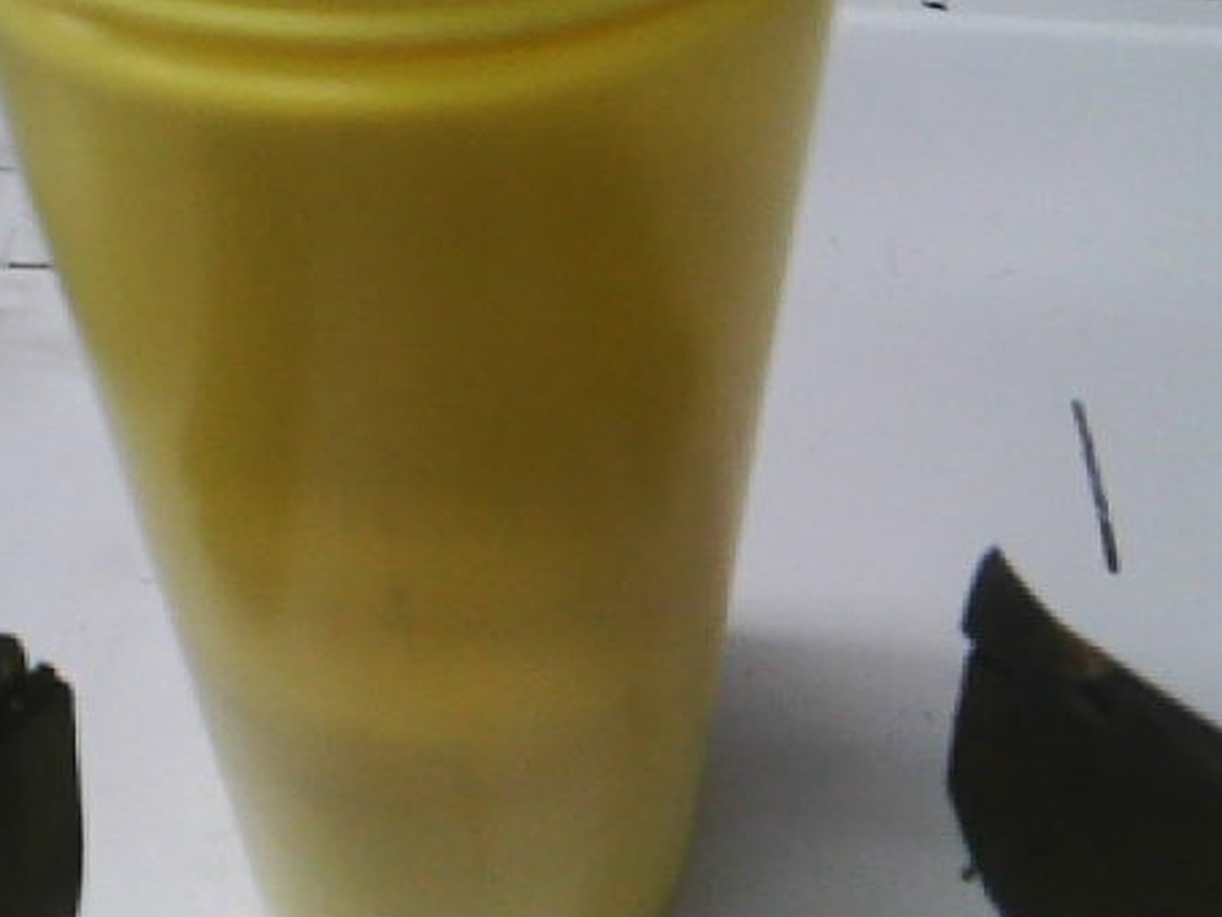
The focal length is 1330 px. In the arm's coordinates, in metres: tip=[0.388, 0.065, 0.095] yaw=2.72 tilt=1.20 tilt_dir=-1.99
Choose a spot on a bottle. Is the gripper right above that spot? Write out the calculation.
Bottle: pixel (436, 279)
Spot straight below the gripper: (512, 721)
Offset right in the image ~ -0.003 m
Offset up in the image ~ 0.002 m
Image right, in the arm's axes = (cos(yaw), sin(yaw)) = (cos(2.72), sin(2.72)) = (-0.912, 0.409)
Image up, in the arm's axes = (-sin(yaw), cos(yaw)) = (-0.409, -0.912)
Move = offset right * image right + offset up * image up = -0.003 * (-0.912, 0.409) + 0.002 * (-0.409, -0.912) = (0.002, -0.003) m
Goal = tip + move = (0.388, 0.065) + (0.002, -0.003) = (0.390, 0.062) m
Length of the move = sqrt(0.002**2 + (-0.003)**2) = 0.004 m
Lined up (within 0.02 m)? 0.004 < 0.02, so yes
